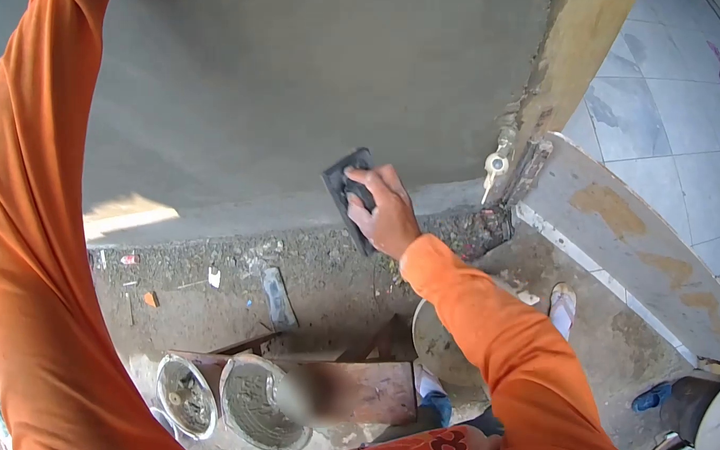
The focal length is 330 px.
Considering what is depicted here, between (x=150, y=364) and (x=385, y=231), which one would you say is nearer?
(x=385, y=231)

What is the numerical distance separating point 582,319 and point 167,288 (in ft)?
6.840

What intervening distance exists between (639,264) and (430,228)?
0.842 meters

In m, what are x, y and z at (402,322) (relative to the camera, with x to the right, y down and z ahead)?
(0.163, 0.393, 1.261)

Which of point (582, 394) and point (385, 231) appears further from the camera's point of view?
point (385, 231)

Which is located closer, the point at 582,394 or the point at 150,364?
the point at 582,394

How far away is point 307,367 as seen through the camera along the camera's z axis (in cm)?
78.5

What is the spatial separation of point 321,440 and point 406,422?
870 mm

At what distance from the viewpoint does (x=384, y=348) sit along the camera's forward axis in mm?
1033

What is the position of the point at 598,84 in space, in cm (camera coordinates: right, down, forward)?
(100.9, -59.0, 100.9)

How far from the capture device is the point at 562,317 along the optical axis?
0.919 m

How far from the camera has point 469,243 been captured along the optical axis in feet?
4.144

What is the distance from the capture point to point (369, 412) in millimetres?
707

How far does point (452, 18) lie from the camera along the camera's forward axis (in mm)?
279

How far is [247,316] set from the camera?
1507 mm

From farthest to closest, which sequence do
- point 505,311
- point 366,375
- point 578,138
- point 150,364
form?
point 150,364, point 578,138, point 366,375, point 505,311

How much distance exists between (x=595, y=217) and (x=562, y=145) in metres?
0.267

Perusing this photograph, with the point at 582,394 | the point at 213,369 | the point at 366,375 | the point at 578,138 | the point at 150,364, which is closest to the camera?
the point at 582,394

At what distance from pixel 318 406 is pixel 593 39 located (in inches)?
37.71

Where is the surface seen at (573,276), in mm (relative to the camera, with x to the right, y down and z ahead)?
(754, 200, 970)

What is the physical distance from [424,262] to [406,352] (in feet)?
3.376

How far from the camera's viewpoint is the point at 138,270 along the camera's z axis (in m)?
1.789

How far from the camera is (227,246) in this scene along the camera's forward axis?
157.8cm
